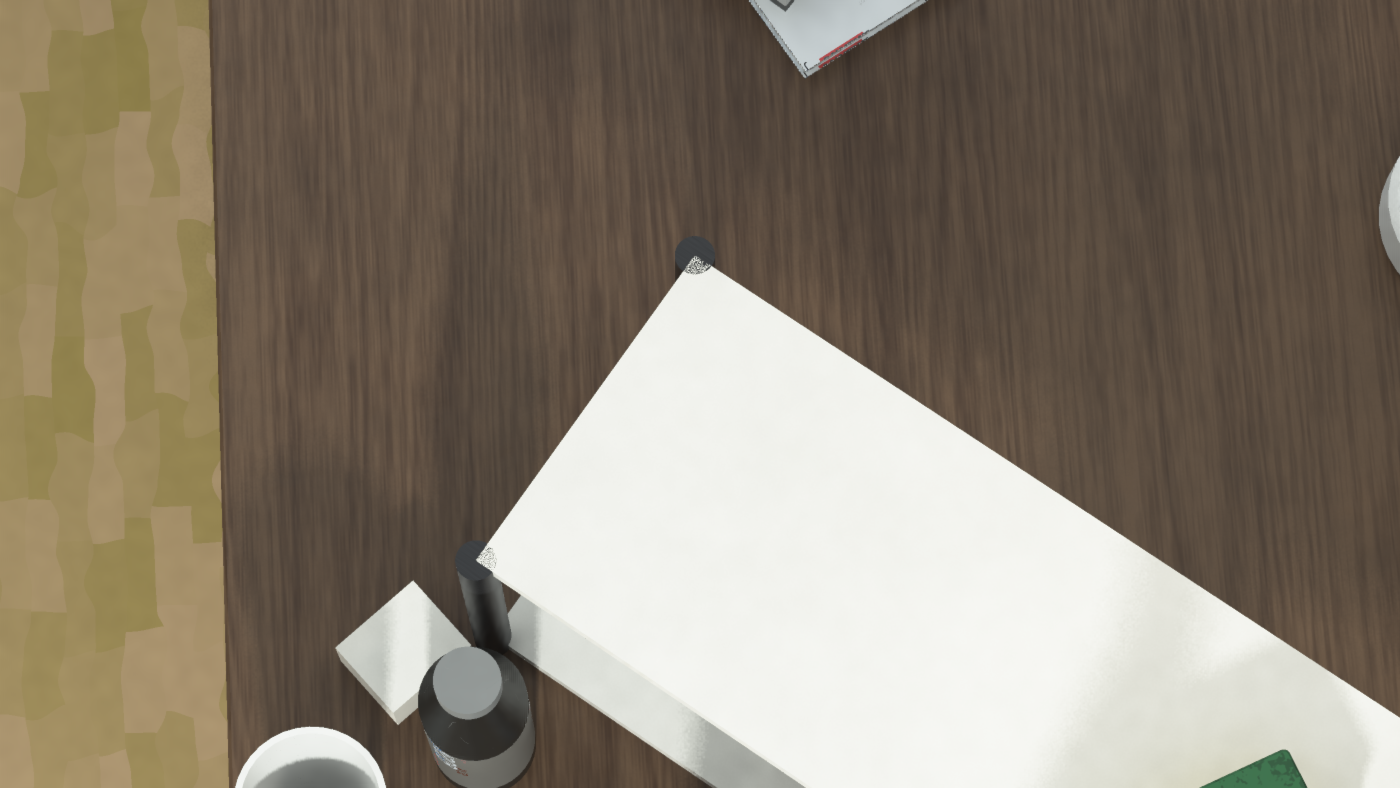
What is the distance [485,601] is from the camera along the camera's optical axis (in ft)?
5.717

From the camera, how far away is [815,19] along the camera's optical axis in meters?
1.938

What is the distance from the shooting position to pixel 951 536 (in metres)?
1.706

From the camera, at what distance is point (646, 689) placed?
6.071 ft

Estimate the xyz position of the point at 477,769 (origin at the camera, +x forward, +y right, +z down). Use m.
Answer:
(1.778, -0.102, 0.172)

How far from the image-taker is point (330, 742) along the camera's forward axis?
5.798 ft

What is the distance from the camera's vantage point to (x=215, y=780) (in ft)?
8.204

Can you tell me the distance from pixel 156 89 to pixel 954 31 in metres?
0.838

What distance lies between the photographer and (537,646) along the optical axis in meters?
1.856

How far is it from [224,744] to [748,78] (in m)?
0.759

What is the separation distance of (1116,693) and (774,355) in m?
0.212

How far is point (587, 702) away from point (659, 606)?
173mm

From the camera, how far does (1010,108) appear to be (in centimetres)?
193.8

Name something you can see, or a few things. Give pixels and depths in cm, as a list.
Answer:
- block [399,649]: 183.2 cm

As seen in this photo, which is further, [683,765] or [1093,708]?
[683,765]

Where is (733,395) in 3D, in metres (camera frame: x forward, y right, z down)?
(1.722, 0.015, 0.001)

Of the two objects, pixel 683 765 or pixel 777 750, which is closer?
pixel 777 750

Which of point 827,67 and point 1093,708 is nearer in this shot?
point 1093,708
